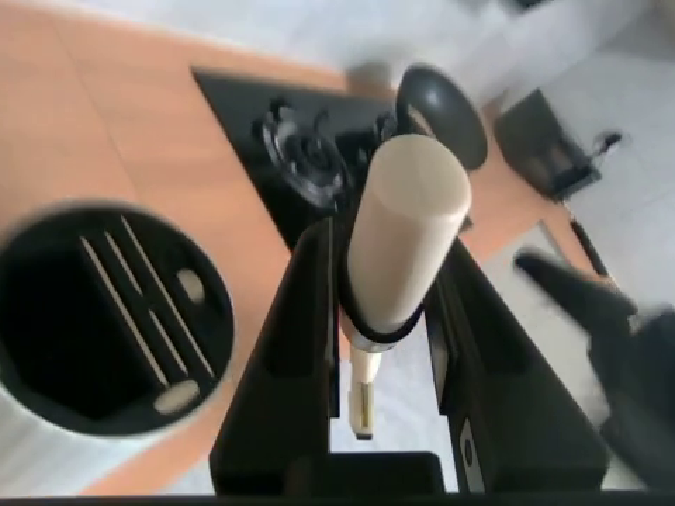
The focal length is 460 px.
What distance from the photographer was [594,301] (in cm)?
21.1

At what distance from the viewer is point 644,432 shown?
18.8 centimetres

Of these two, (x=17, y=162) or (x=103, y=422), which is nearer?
(x=103, y=422)

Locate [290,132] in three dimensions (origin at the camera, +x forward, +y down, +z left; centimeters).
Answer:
(78.8, -20.8, 8.2)

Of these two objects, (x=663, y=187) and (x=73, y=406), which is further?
(x=663, y=187)

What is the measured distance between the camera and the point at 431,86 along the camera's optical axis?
108.8 centimetres

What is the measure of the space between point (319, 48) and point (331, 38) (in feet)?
0.100

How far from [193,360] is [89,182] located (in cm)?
32.8

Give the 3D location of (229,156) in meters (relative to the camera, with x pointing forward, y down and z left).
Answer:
(0.675, -0.143, 0.159)

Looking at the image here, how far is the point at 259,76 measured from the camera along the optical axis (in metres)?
0.830

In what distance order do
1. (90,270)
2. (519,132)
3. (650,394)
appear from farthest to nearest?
(519,132) > (90,270) > (650,394)

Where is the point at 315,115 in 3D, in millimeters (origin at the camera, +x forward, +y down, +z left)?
(896, -270, 43)

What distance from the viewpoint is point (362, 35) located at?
0.994 meters

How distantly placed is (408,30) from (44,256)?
40.71 inches

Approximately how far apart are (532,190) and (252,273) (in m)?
1.576

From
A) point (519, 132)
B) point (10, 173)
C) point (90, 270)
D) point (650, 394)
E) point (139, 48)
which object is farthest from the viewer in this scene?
point (519, 132)

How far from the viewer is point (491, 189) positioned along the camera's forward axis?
1.469 m

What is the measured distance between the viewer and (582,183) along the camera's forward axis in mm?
1834

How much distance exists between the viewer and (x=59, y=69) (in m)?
0.533

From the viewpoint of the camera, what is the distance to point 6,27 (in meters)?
0.506

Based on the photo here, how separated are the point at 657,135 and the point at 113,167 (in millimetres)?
2120

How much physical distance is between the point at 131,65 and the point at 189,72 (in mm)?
97

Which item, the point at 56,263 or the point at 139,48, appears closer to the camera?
the point at 56,263
